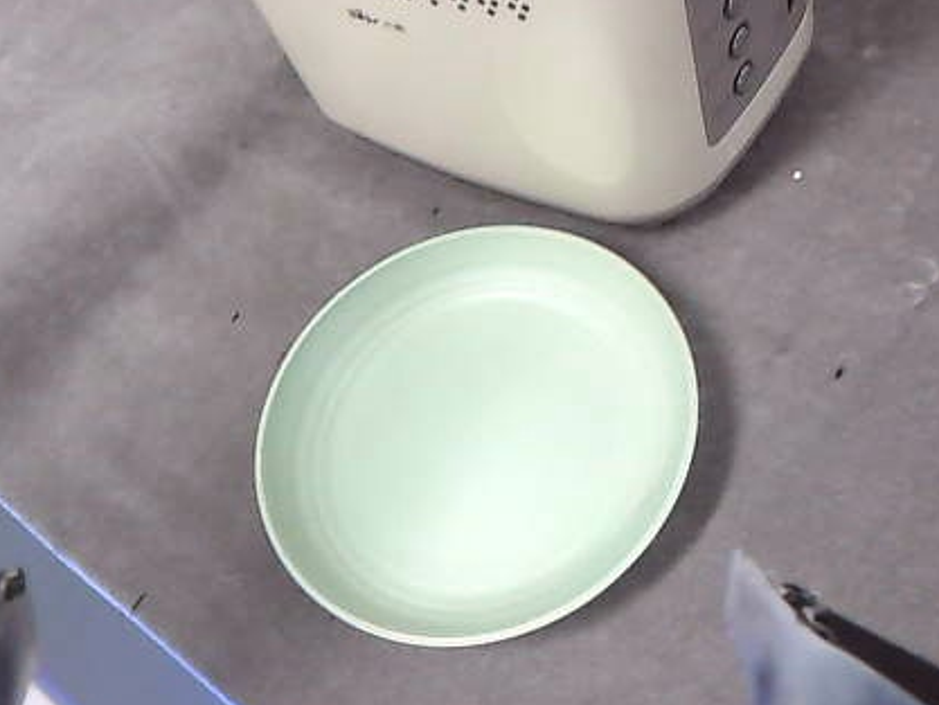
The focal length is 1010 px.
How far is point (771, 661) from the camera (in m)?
0.122
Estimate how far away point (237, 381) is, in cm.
52.7
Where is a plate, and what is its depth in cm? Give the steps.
Location: (478, 429)
Edge pixels: (314, 600), (640, 273)
Size in pixels = sqrt((640 - 314)^2 + (600 - 273)^2) = 462 px
True size ≈ 19.6 cm
Distance = focal length * true size / size in pixels = 1010 * 19.6 / 462 = 42.8 cm
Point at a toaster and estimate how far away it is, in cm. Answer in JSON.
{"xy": [555, 21], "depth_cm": 36.1}
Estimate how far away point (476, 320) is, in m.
0.480
